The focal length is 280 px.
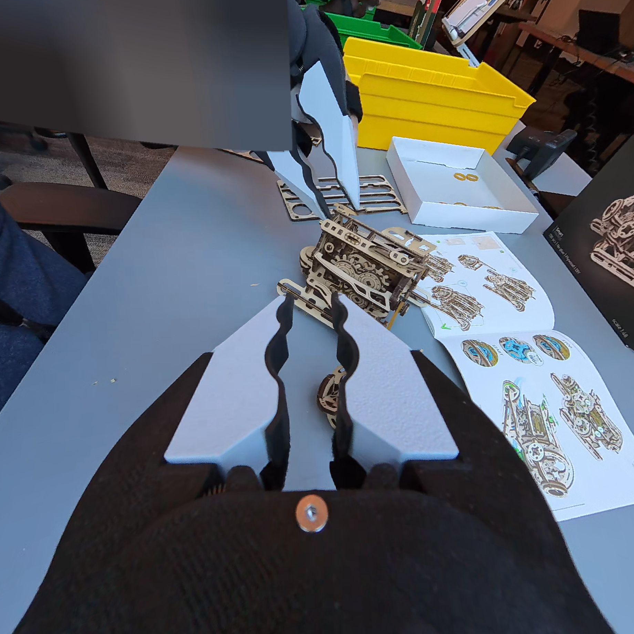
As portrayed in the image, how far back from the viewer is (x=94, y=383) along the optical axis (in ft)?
0.660

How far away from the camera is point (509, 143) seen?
57.1cm

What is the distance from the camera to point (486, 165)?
474mm

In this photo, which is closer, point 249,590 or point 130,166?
point 249,590

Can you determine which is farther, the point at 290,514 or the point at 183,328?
the point at 183,328

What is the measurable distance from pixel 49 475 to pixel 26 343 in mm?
115

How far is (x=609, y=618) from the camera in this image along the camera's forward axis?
0.162m

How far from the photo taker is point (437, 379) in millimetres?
83

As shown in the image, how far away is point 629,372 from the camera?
0.276 metres

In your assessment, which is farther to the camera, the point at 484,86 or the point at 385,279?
the point at 484,86

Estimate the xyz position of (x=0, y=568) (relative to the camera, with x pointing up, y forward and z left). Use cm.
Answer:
(-13.0, 14.1, 16.3)

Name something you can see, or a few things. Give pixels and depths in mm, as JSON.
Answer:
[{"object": "yellow bin", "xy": [433, 97], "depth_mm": 429}, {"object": "grey table", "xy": [158, 276], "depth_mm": 267}, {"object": "shallow white tray", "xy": [462, 215], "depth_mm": 368}, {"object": "dark product box", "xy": [601, 261], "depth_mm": 324}, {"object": "open instruction booklet", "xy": [522, 383], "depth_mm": 239}, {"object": "cut-out plywood sheet", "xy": [376, 201], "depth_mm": 391}]

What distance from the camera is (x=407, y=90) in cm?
42.0

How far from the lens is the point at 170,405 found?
7.5 cm

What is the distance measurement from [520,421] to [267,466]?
0.662 feet

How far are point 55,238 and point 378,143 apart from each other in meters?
0.560

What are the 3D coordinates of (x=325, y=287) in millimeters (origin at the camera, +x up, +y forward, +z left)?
(24, 233, -7)

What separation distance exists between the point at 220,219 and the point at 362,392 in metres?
0.310
